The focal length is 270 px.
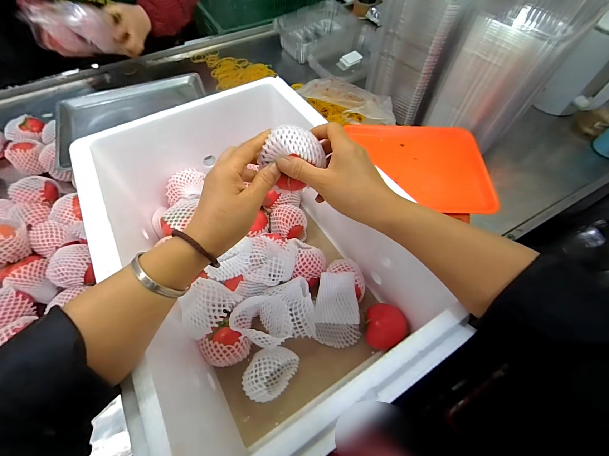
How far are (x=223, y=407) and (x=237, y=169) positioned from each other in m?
0.337

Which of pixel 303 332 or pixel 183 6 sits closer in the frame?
pixel 303 332

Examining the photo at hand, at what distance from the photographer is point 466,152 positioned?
583mm

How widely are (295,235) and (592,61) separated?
3.271 feet

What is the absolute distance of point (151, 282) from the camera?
23.5 centimetres

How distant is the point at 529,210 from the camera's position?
69.0 centimetres

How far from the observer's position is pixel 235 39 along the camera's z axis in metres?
1.038

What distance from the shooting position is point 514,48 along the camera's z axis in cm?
49.8

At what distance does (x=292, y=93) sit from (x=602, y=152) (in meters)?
0.949

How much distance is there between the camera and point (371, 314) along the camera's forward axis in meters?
0.458

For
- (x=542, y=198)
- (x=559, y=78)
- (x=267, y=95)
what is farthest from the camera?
(x=559, y=78)

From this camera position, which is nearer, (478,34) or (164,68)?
(478,34)

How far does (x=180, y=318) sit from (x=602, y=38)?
122.4 cm

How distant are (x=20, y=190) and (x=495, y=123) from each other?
1.066m

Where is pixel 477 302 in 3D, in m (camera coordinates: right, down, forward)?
(0.147, 0.063, 0.232)

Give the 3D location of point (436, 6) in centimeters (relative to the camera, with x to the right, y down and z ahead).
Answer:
(26.2, -44.0, 54.3)

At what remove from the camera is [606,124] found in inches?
31.81

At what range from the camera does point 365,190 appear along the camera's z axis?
25.7 cm

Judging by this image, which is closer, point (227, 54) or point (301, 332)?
point (301, 332)

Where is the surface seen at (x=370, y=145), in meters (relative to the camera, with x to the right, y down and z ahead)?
(0.150, -0.189, 0.628)

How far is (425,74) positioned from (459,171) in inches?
10.45

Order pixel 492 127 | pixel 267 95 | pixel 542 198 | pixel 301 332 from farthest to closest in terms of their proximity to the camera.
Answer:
1. pixel 542 198
2. pixel 492 127
3. pixel 267 95
4. pixel 301 332

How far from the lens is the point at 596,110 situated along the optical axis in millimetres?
826
